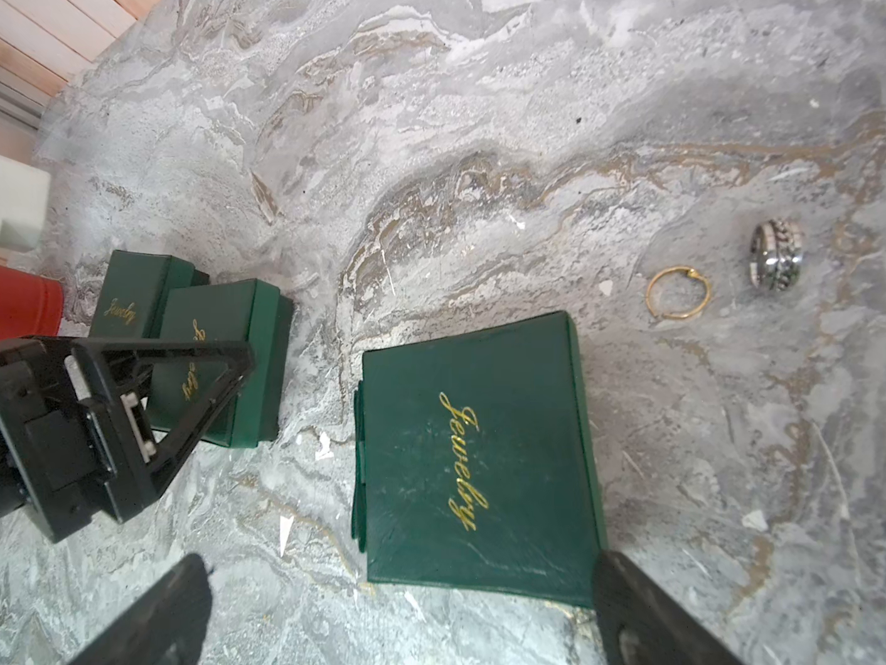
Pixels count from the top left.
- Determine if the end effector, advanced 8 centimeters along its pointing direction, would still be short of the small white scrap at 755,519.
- nope
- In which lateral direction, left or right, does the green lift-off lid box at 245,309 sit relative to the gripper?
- left
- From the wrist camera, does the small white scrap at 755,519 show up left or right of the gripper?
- right
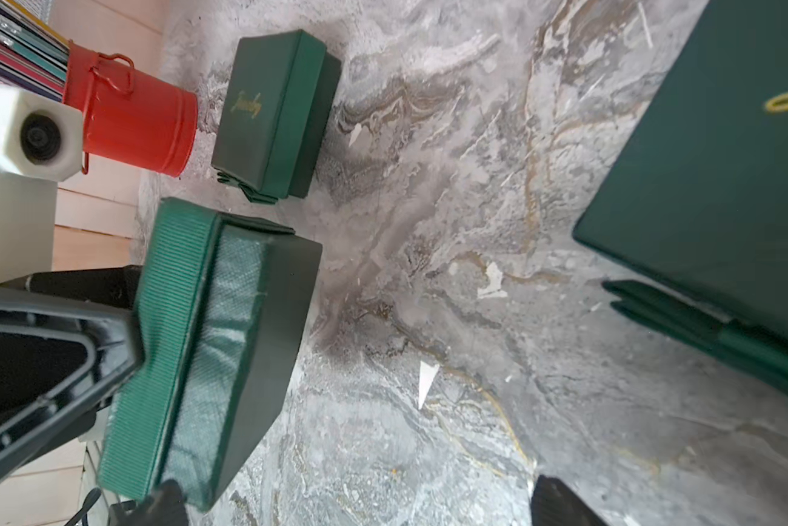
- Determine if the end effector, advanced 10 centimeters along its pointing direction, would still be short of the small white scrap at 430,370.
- nope
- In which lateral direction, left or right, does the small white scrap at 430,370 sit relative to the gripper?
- right
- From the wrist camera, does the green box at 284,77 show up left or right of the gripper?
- left
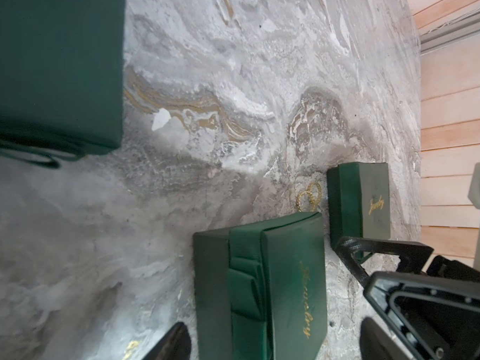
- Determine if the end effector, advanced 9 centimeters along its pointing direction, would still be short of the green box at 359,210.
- yep
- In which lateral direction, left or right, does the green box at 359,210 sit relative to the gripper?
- right
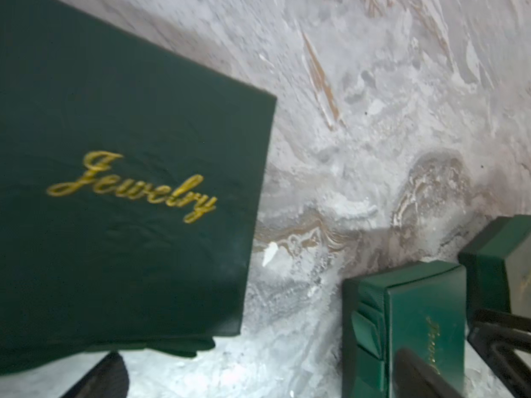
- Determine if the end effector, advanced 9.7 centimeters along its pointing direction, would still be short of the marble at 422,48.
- yep
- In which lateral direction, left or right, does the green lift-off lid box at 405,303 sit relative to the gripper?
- right
